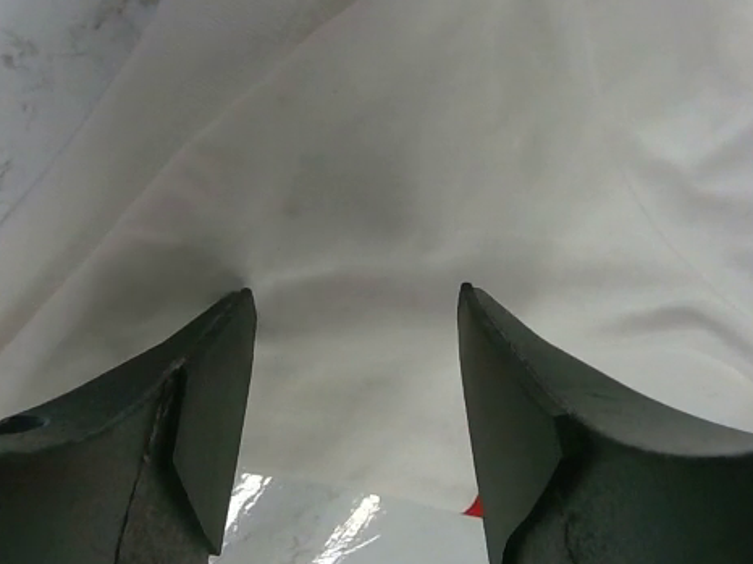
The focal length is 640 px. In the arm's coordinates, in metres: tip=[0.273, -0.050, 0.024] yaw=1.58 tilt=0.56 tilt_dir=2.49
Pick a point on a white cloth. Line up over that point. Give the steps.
White cloth: at (550, 71)
Where the gripper would land: (327, 270)
Error right in the picture ≈ 0.058 m
Error up in the picture ≈ 0.047 m
Picture right, in the arm's axes = (cos(yaw), sin(yaw)) = (cos(1.58), sin(1.58)) = (-0.009, 1.000)
Picture up, in the arm's axes = (-sin(yaw), cos(yaw)) = (-1.000, -0.009)
Move = error right · picture right + error up · picture up = 0.058 · (-0.009, 1.000) + 0.047 · (-1.000, -0.009) = (-0.048, 0.058) m
Goal = tip + move = (0.273, -0.050) + (-0.048, 0.058) = (0.225, 0.008) m
Distance to move = √((-0.048)² + 0.058²) = 0.075 m
Lined up before the move (within 0.02 m)? 0.075 ≥ 0.02, so no
